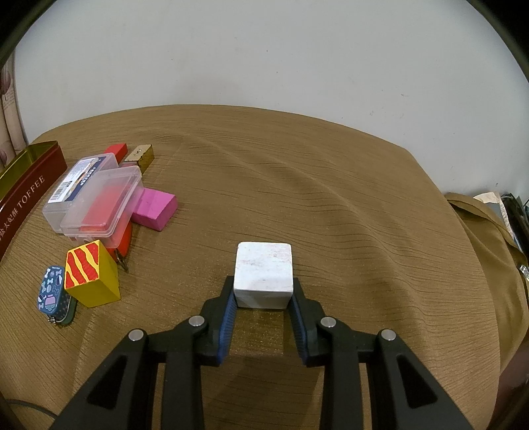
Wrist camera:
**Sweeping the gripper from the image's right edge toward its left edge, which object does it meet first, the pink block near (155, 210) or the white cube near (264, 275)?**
The white cube

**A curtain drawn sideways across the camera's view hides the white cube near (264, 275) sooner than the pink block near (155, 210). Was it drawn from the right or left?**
Right

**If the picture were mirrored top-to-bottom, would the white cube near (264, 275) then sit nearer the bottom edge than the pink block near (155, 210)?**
No

